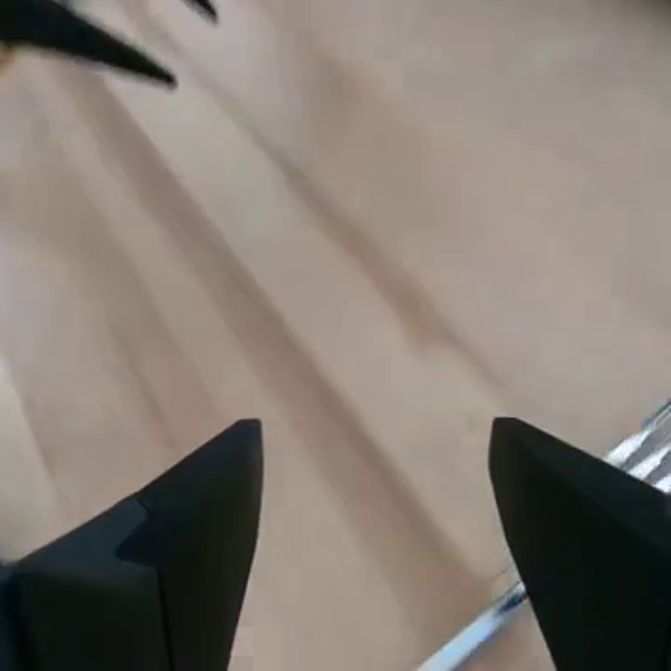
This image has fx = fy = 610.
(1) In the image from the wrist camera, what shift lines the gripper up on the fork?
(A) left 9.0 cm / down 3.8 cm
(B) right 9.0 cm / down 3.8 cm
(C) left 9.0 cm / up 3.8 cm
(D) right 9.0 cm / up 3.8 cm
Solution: B
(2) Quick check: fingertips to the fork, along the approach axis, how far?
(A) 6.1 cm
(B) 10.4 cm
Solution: A
